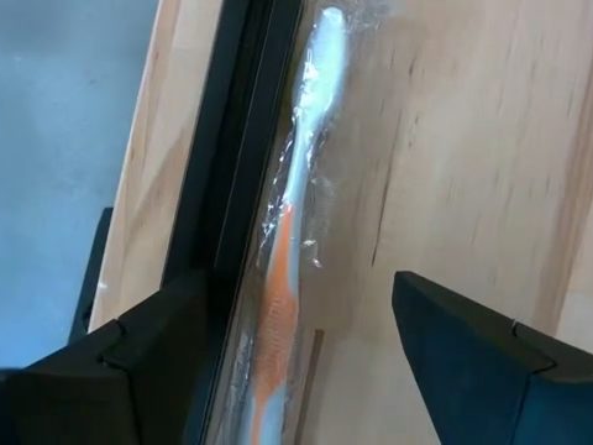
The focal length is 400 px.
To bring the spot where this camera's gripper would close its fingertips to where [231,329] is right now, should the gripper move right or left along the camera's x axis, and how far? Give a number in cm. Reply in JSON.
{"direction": "left", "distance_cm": 2.0}

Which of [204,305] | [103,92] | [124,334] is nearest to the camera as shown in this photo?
[124,334]

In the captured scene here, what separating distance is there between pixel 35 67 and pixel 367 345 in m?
0.528

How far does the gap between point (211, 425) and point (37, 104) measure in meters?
0.501

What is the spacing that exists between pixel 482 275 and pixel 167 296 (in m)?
0.086

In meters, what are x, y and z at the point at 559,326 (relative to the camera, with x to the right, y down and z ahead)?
(0.076, 0.030, 0.119)

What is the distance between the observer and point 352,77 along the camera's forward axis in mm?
112

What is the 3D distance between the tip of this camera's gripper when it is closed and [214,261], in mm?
27

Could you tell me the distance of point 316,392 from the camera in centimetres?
11.2

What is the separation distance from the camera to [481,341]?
71 mm

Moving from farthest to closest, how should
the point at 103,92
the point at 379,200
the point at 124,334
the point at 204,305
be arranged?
1. the point at 103,92
2. the point at 379,200
3. the point at 204,305
4. the point at 124,334

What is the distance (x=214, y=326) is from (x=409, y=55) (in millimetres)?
91

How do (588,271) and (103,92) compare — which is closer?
(588,271)

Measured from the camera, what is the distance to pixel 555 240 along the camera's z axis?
0.391 ft

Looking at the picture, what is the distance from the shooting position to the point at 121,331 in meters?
0.068

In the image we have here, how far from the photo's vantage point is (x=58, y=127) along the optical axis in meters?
0.469

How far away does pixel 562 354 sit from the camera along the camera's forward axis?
66 mm

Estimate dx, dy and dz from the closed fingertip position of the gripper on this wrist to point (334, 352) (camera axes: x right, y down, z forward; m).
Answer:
(0.007, 0.016, 0.002)

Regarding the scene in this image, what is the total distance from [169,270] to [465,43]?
10.3 centimetres

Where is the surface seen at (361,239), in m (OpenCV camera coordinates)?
(0.018, 0.005, 0.113)

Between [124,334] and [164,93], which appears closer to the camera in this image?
[124,334]

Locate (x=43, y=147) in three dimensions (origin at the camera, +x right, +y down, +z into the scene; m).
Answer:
(-0.308, -0.091, 0.467)

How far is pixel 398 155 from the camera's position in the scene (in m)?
0.114

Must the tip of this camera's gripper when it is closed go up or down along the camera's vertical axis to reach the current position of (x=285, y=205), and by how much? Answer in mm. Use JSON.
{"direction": "up", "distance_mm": 24}

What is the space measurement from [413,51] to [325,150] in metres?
0.037

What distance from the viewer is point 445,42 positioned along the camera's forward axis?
116 mm
